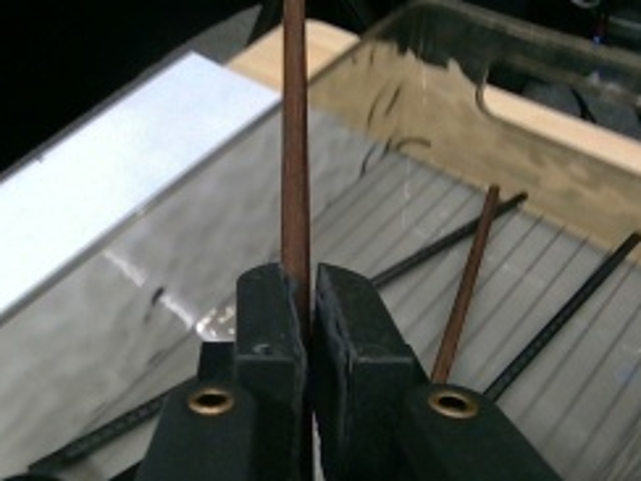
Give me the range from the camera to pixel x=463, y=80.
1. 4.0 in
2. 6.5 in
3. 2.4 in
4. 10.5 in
4
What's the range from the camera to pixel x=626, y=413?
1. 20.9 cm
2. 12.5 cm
1
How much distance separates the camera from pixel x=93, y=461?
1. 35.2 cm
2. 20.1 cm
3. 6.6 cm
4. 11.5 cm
2
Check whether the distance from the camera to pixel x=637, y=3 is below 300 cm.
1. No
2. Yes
2
